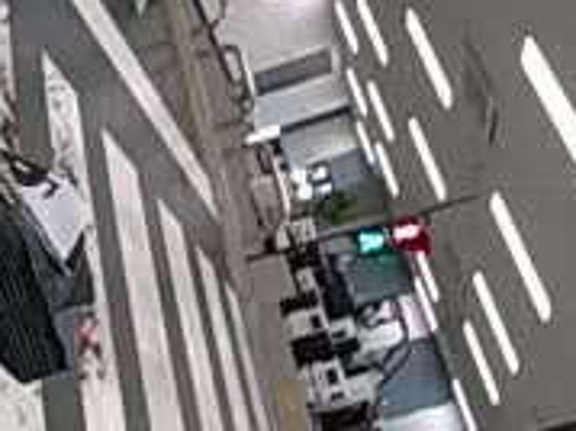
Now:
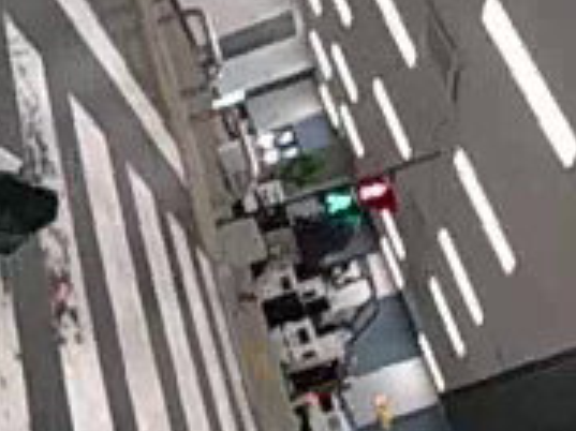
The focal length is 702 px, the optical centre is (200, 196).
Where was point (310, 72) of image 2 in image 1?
[347, 109]
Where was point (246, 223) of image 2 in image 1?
[276, 260]
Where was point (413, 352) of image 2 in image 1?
[446, 397]
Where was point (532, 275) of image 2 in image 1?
[570, 324]
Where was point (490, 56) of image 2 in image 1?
[528, 98]
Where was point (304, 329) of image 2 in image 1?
[332, 369]
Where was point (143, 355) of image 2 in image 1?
[166, 392]
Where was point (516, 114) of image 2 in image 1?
[554, 158]
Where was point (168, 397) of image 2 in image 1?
out of view
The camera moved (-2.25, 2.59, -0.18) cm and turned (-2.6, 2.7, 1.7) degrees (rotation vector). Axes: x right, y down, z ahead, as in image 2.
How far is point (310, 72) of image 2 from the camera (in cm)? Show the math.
Match in image 1: (347, 109)
Lens distortion: small
Without the rotation = (347, 109) rotated by (2.6, -2.7, -1.7) degrees = (311, 74)
Shift in y = 74 - 72 = 2 px, too small to triangulate
Depth by eye ≈ 815.9 cm
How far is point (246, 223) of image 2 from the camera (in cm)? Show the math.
Match in image 1: (276, 260)
Lens distortion: small
Without the rotation = (276, 260) rotated by (2.6, -2.7, -1.7) degrees = (244, 226)
Shift in y = 226 - 223 = 3 px, too small to triangulate
Depth by eye ≈ 718.7 cm
